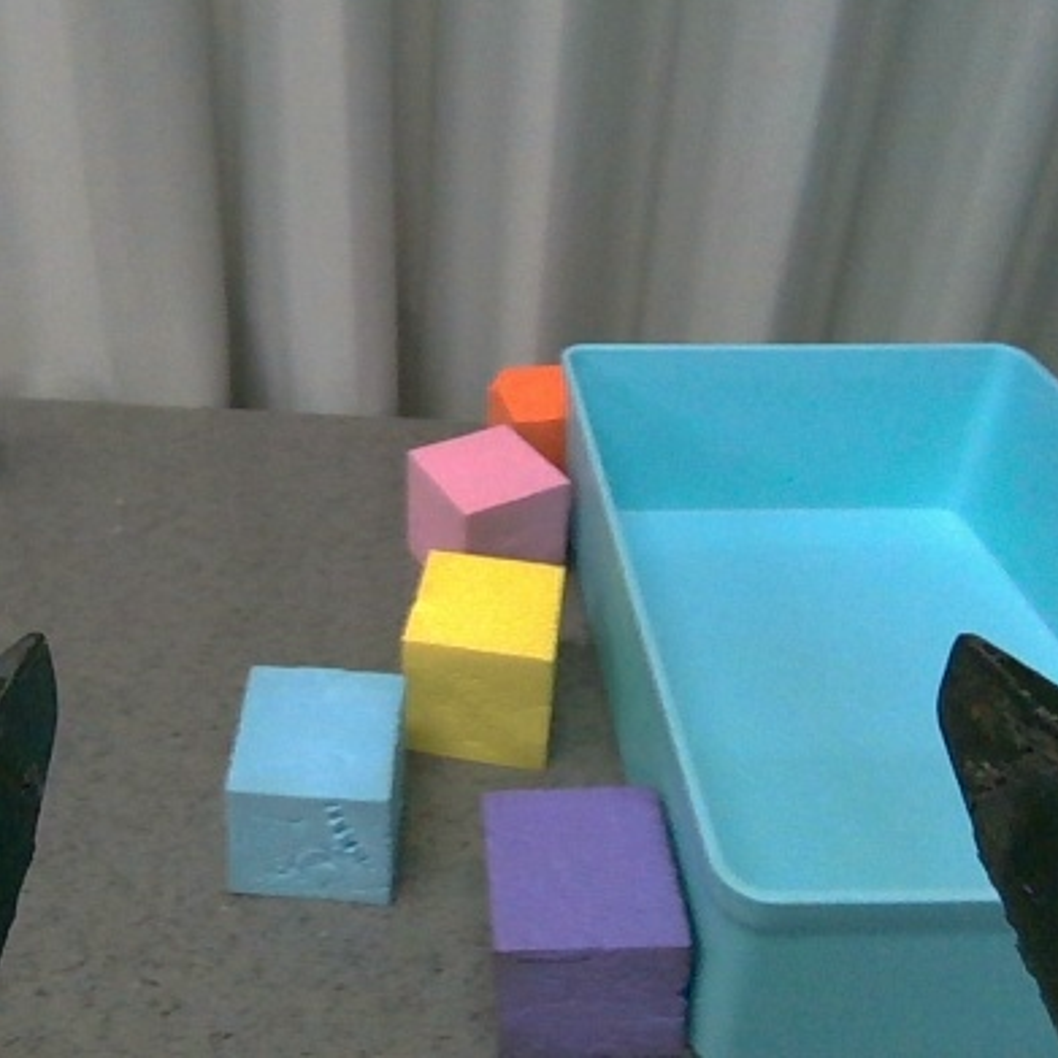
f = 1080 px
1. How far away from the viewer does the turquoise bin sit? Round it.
The camera's distance to the turquoise bin comes out to 0.60 m.
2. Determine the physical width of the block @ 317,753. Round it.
The block @ 317,753 is roughly 0.06 m across.
